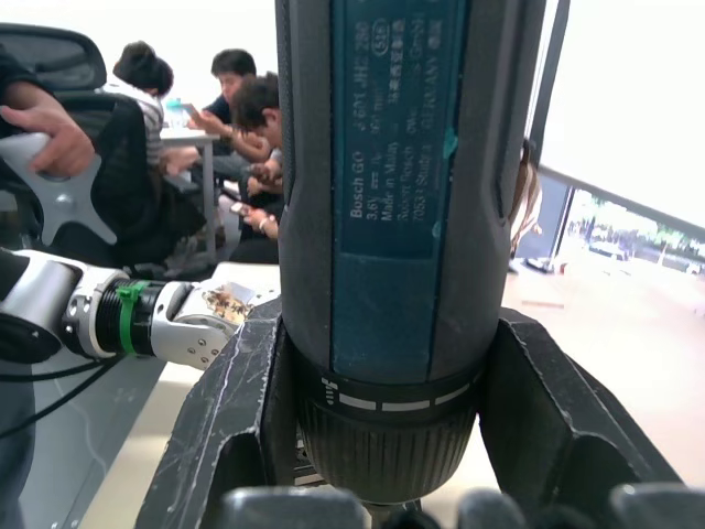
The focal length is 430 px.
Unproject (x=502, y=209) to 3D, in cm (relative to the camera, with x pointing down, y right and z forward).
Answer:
(-0.8, 2.2, 6.3)

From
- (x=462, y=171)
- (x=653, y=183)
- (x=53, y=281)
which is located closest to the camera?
(x=462, y=171)

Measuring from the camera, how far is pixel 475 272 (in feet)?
0.21

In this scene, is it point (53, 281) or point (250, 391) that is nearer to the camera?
point (250, 391)

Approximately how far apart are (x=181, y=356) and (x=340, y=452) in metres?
0.26

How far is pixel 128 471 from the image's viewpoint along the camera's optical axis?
30.4 cm

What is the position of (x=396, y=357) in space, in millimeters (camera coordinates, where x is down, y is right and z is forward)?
(14, 7, 66)

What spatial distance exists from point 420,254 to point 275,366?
0.090 ft

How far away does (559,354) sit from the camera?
0.07 m

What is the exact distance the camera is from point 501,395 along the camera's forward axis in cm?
7.5

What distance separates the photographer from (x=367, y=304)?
2.51 inches

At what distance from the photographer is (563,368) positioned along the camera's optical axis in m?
0.07

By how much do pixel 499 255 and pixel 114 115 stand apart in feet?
4.43

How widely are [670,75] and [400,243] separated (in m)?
1.06

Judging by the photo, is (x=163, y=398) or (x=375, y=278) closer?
(x=375, y=278)

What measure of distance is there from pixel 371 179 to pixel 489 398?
0.05 m

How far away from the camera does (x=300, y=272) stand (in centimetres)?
6.7

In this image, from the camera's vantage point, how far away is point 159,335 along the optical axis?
0.30 metres

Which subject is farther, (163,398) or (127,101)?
(127,101)

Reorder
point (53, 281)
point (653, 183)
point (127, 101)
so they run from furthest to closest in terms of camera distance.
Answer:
point (127, 101)
point (653, 183)
point (53, 281)

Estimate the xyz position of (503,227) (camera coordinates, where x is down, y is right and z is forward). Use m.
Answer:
(-0.006, 0.023, 0.065)

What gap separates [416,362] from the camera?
0.219 ft

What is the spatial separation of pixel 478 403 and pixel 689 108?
0.99m
